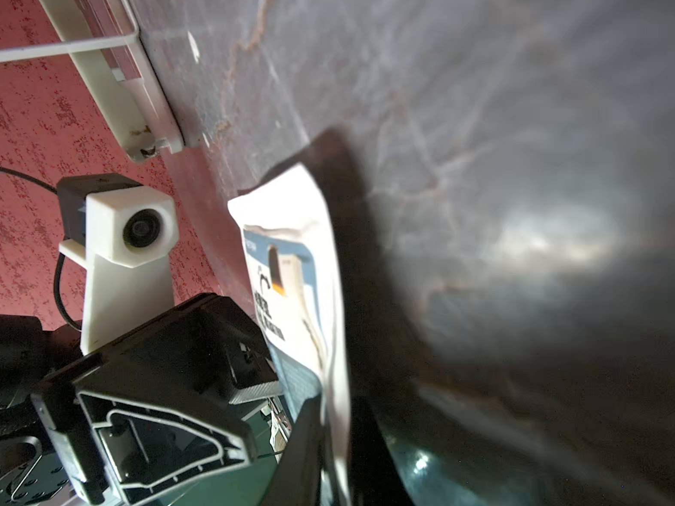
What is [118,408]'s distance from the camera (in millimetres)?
125

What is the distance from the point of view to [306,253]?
0.07 metres

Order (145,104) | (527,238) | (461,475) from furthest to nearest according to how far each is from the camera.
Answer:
(145,104) > (461,475) > (527,238)

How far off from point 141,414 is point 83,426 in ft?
0.12

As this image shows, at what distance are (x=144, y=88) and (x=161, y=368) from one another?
164 millimetres

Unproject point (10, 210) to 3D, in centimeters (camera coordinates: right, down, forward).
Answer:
(-55.0, -6.6, 47.4)

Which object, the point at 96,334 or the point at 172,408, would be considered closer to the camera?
the point at 172,408

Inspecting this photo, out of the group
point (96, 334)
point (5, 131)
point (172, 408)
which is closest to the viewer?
point (172, 408)

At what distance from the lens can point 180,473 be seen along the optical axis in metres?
0.13

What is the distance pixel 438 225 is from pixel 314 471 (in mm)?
61

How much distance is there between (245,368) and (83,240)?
0.354ft

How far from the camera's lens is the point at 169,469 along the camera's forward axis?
5.33 inches

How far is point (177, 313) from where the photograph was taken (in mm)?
178

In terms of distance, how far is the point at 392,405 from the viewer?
3.14 inches

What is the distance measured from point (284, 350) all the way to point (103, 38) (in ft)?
0.66

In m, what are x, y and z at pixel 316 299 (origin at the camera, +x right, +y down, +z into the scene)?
(-0.005, 0.011, 0.073)

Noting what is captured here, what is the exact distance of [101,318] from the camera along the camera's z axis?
15.1 centimetres

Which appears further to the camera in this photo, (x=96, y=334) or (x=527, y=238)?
(x=96, y=334)

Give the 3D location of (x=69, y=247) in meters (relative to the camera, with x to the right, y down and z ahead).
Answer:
(-0.137, -0.003, 0.145)

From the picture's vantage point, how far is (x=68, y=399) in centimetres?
13.4

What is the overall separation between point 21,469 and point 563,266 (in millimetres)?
306

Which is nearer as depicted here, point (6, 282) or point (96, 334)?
point (96, 334)

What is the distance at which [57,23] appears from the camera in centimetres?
16.5
